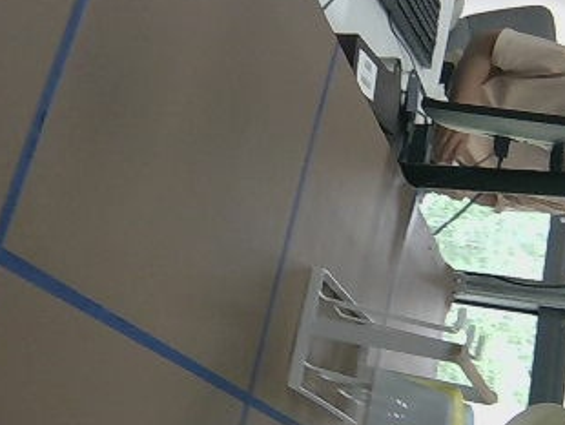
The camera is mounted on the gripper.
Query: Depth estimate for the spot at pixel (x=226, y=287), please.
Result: About 74.3 centimetres from the camera.
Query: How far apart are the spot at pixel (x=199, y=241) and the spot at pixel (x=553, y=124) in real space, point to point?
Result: Looks like 62.3 centimetres.
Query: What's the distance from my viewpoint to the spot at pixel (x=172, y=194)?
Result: It's 64.2 centimetres away.
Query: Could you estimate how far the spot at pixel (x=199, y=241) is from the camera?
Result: I'd estimate 68.9 centimetres.
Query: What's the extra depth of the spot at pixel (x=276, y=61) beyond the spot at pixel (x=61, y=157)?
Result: by 28.0 centimetres
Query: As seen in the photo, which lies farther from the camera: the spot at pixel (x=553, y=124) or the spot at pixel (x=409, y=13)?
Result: The more distant is the spot at pixel (x=409, y=13).
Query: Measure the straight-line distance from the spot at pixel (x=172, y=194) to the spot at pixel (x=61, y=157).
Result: Just about 13.9 centimetres.
